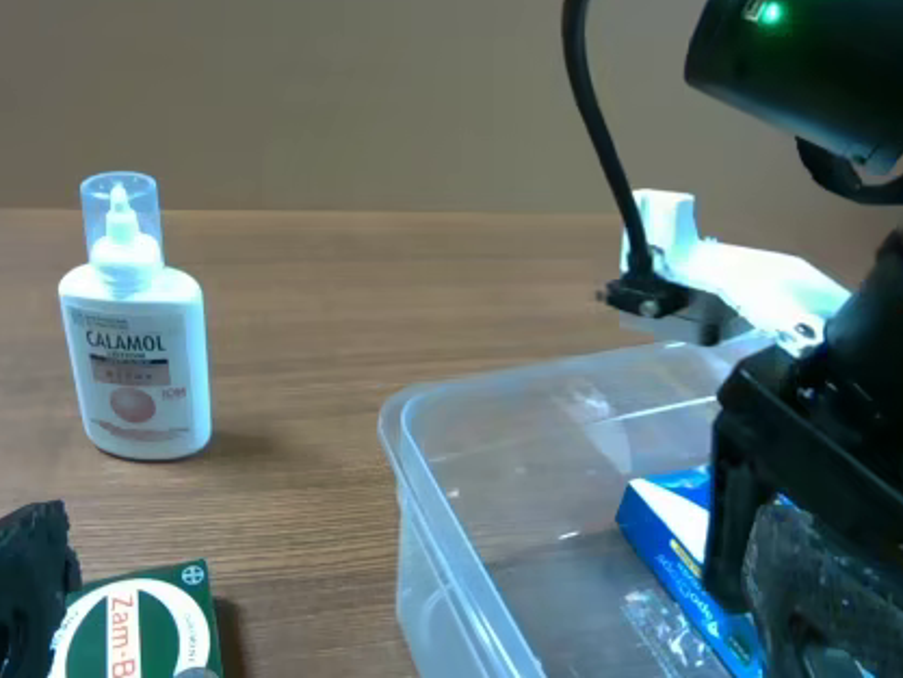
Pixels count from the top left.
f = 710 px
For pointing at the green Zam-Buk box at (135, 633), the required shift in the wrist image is down.
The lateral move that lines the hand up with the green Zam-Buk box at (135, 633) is 3.7 inches left.
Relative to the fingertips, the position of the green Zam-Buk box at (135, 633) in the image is lower.
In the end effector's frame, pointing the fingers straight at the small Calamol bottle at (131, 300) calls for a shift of 4.6 inches left and 2.4 inches down.
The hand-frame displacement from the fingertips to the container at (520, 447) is 1.8 inches right, 4.5 inches down and 6.4 inches forward.
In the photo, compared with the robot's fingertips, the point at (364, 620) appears lower.
